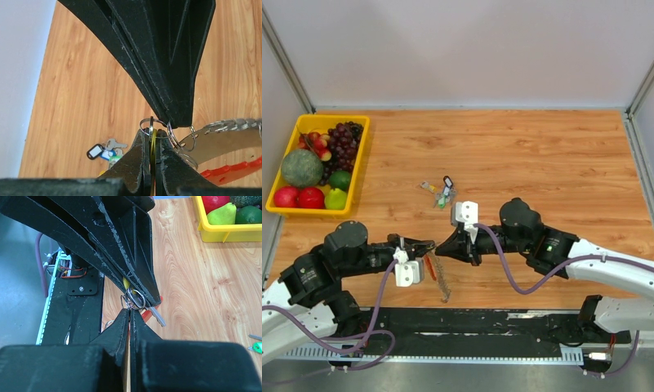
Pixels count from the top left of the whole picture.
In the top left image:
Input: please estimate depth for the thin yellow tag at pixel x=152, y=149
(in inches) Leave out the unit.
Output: 4.4
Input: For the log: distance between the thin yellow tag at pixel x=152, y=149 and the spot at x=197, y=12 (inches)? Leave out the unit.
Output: 3.3
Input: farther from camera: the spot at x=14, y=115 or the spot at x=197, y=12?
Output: spot at x=14, y=115
